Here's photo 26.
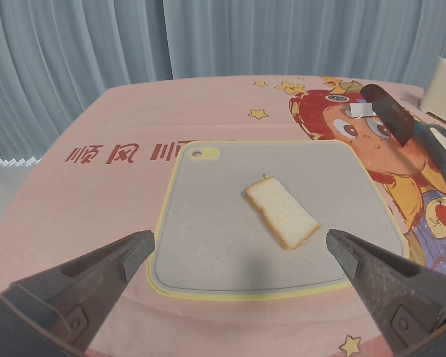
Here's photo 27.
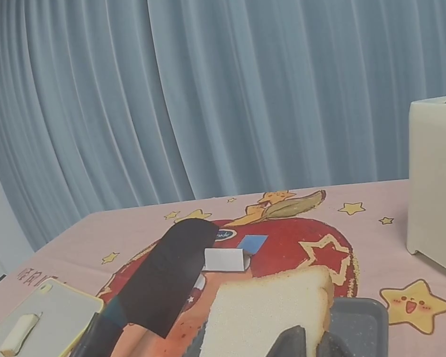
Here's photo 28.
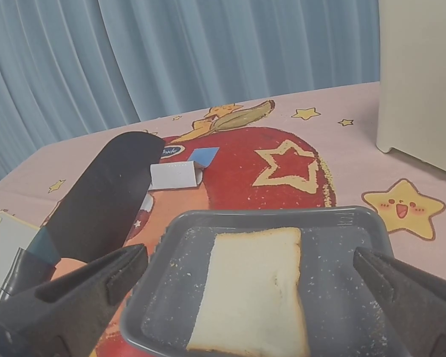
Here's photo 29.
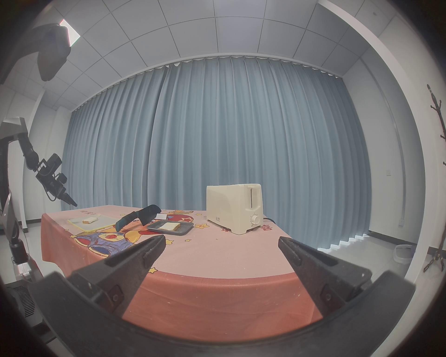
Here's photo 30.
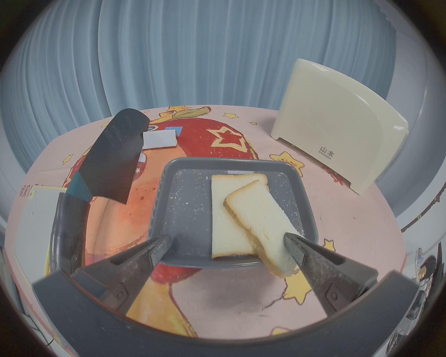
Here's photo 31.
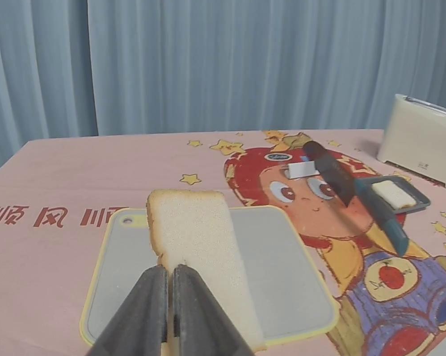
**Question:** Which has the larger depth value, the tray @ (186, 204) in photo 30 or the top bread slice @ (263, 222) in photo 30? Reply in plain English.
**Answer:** Looks like the tray.

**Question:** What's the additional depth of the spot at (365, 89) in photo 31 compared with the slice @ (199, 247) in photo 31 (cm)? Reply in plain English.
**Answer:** My estimate is 124.3 cm.

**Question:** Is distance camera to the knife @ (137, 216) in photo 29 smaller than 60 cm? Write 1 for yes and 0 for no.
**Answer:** 1

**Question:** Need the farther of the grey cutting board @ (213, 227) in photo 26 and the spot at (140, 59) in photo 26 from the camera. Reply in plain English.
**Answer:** The spot at (140, 59) in photo 26 is more distant.

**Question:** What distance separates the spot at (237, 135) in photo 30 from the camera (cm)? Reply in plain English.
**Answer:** It's about 23.3 cm away.

